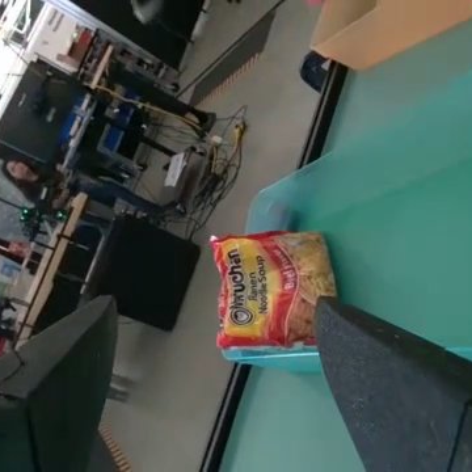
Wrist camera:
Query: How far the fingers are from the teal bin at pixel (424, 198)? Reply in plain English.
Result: That's about 31.7 cm.
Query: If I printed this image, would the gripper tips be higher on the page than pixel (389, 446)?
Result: Yes.
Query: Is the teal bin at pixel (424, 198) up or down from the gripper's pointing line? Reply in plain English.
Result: Move the gripper down.
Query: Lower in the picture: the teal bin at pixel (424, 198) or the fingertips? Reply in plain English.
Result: The fingertips are lower in the picture.
